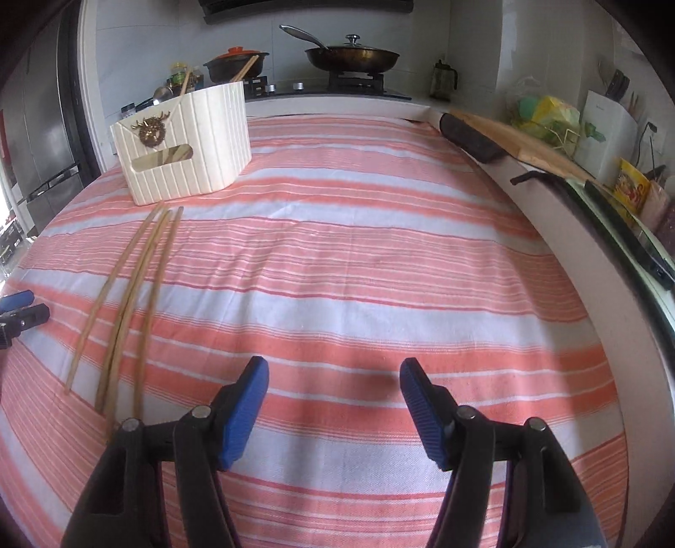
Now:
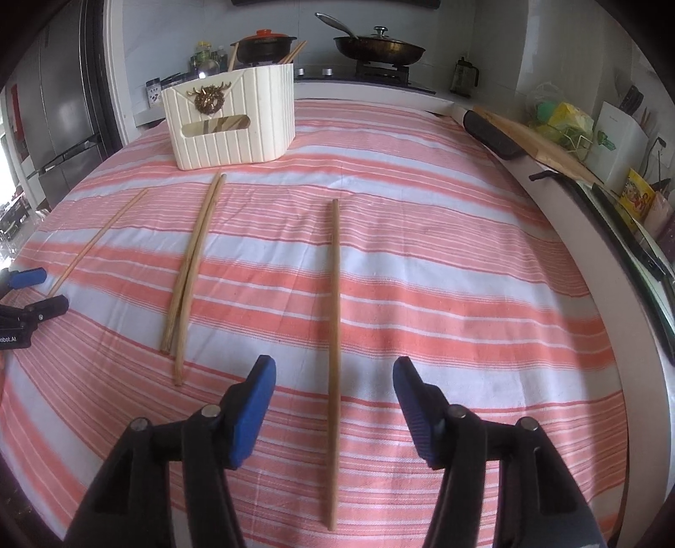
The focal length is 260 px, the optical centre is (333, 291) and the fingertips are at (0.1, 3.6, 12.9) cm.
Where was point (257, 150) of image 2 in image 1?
[203, 180]
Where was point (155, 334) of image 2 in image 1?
[92, 390]
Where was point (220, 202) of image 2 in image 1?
[160, 243]
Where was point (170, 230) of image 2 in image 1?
[113, 276]
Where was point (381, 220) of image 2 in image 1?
[322, 254]
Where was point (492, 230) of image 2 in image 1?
[464, 251]
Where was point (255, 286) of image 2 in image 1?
[177, 343]
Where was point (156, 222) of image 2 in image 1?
[105, 267]
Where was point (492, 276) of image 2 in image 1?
[459, 315]
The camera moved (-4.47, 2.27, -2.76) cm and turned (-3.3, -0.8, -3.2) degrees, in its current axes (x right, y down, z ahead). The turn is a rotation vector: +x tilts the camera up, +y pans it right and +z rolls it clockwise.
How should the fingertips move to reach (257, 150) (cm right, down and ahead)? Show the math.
In image 1: (203, 180)
Lens distortion: too large to triangulate
Depth ≈ 27.3 cm
Right of the camera ≈ -9.2 cm
Down from the camera ≈ -17.1 cm
Offset = (right, down, depth) − fingertips = (-9.2, -17.1, 27.3) − (0.1, 3.6, 12.9) = (-9.3, -20.7, 14.4) cm
Would closing now pinch that exact spot? no
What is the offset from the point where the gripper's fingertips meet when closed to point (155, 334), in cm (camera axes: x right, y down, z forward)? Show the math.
In image 1: (92, 390)
Lens distortion: too large to triangulate
Depth ≈ 14.0 cm
Right of the camera ≈ -11.7 cm
Down from the camera ≈ 2.8 cm
Offset = (right, down, depth) − fingertips = (-11.7, 2.8, 14.0) − (0.1, 3.6, 12.9) = (-11.8, -0.8, 1.1) cm
Would closing now pinch that exact spot? no
